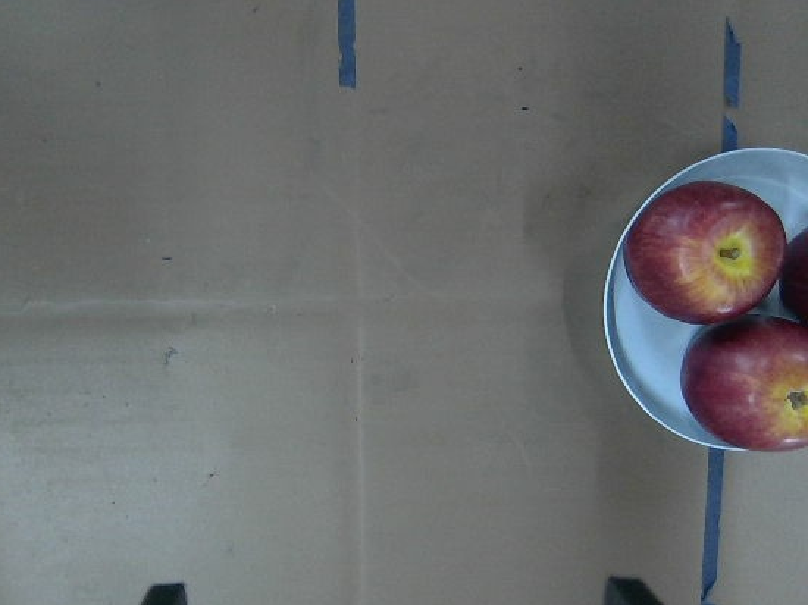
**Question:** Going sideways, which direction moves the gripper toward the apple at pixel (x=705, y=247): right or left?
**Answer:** Right.

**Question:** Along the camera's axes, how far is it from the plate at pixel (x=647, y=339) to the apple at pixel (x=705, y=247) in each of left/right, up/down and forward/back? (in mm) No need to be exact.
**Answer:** Right: 1 mm, then up: 47 mm, then back: 66 mm.

